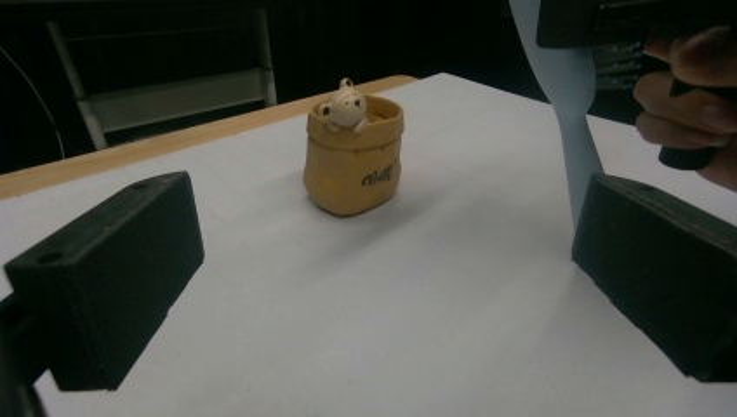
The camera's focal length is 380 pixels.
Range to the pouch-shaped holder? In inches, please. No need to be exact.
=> 11 inches.
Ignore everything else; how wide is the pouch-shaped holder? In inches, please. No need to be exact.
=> 3 inches.
